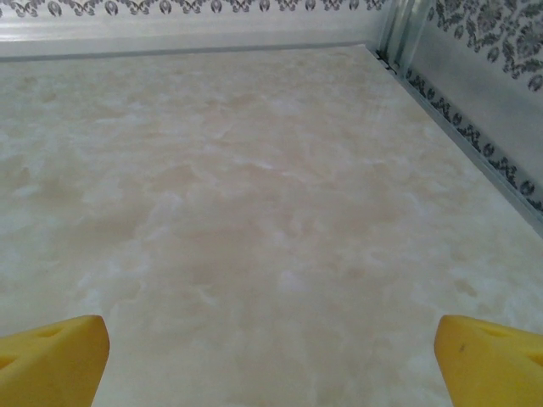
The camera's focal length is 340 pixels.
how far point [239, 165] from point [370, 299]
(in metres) 0.143
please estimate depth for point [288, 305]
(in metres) 0.192
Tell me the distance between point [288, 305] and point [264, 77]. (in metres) 0.271
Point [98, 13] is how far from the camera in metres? 0.379
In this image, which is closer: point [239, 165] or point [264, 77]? point [239, 165]
